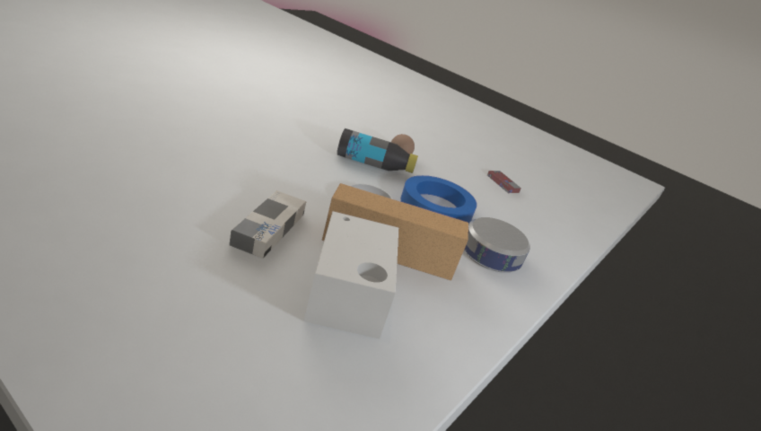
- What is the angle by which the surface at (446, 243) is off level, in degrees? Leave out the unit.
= 90
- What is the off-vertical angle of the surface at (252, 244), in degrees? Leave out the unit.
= 1
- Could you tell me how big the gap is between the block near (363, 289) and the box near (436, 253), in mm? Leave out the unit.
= 18
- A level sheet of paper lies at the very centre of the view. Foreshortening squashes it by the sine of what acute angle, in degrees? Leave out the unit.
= 29
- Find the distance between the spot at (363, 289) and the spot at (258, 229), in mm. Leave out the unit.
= 162
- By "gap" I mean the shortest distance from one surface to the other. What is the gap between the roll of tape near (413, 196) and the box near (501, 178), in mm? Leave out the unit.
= 123
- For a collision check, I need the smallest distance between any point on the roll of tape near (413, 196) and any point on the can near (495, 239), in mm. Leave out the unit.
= 22
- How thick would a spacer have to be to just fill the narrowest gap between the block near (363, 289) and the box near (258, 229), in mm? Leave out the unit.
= 51
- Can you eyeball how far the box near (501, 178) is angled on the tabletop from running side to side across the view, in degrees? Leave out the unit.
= 64
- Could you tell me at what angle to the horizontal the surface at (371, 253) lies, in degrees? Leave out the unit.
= 0
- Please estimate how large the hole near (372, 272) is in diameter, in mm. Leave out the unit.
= 30
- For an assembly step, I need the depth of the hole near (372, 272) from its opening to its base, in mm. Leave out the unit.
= 16
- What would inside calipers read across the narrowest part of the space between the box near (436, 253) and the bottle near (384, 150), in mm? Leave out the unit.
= 192
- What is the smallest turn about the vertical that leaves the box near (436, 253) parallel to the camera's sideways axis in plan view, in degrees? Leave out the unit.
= 10
